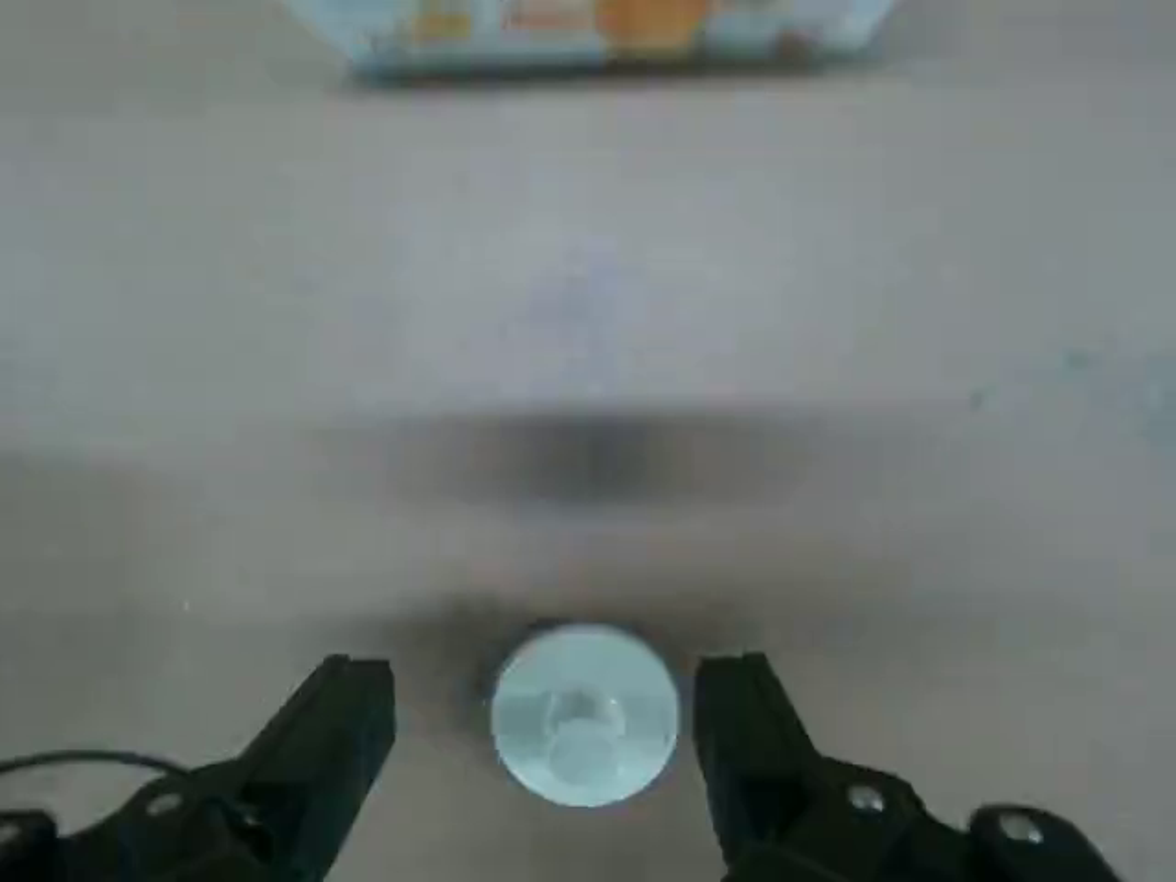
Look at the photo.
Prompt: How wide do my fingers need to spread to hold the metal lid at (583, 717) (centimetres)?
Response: 6.2 cm.

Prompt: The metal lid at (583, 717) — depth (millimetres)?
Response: 233 mm.

